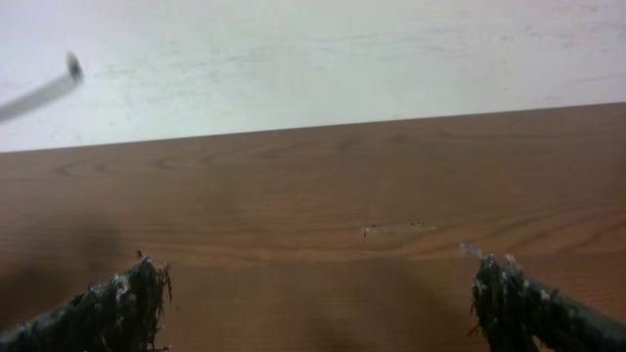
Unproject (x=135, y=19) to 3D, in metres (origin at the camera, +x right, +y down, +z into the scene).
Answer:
(-0.300, -0.267, 0.540)

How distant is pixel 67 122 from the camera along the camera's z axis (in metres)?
0.648

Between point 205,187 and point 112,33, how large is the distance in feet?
1.112

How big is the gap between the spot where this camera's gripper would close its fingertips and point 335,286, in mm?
216

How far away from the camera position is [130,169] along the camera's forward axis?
553 millimetres

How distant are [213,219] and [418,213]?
25.3 centimetres

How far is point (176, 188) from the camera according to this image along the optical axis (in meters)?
0.481

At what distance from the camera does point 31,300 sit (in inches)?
12.66

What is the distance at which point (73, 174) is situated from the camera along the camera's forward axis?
55.9cm

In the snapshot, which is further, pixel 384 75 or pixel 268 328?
pixel 384 75

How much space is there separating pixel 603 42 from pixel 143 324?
2.400 feet

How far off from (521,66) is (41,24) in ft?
2.769

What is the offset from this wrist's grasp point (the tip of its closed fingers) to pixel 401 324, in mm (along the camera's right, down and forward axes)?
(75, 88, 164)

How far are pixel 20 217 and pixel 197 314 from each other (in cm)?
36.8

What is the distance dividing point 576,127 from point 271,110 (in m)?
0.516

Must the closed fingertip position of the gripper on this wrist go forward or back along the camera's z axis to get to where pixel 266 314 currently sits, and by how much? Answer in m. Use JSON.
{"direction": "forward", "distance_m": 0.185}

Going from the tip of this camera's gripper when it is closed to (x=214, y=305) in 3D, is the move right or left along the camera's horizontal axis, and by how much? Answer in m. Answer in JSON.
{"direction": "left", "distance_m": 0.088}

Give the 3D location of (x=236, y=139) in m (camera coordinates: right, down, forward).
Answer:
(-0.142, -0.068, 0.611)

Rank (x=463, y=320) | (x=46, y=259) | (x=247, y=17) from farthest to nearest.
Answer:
(x=247, y=17) → (x=46, y=259) → (x=463, y=320)

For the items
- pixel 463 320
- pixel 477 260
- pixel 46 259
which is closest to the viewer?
pixel 463 320

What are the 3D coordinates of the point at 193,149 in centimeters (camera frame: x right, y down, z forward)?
(-22.0, -4.8, 59.7)

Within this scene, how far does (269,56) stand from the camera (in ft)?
1.834

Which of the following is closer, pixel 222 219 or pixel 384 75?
pixel 222 219

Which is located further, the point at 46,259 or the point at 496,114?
the point at 496,114

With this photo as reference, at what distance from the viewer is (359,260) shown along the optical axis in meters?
0.322

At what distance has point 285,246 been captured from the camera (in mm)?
350

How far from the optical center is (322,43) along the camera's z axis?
544 millimetres
